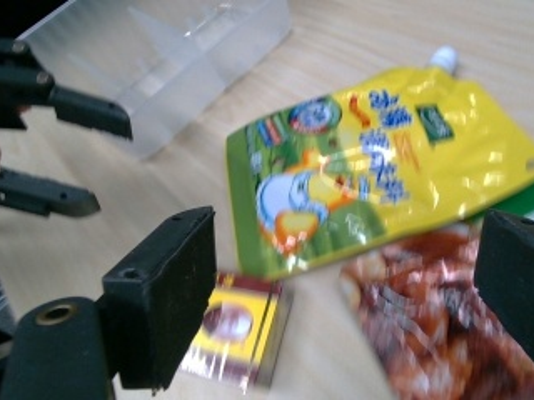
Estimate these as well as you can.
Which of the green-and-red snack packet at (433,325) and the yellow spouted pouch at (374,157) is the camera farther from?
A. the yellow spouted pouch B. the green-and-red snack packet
A

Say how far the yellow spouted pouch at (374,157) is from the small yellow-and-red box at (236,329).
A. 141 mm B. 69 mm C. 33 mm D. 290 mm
A

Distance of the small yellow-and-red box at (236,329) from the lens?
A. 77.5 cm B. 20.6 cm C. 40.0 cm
B

